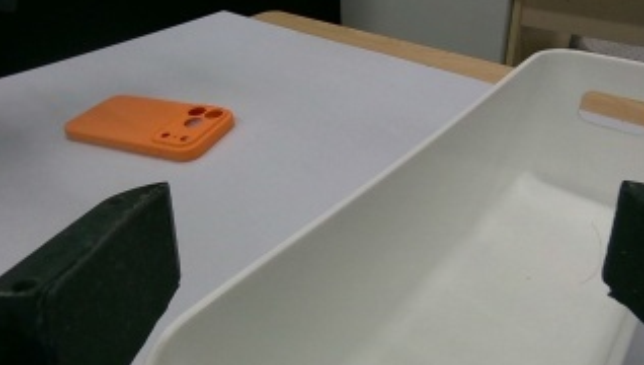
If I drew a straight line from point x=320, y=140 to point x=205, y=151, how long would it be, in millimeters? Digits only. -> 98
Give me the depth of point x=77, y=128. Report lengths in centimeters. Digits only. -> 41.0
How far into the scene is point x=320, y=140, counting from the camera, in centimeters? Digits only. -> 37.7
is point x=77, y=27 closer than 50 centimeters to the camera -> No
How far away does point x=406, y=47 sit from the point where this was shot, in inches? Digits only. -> 23.0
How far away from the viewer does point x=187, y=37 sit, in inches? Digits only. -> 25.0
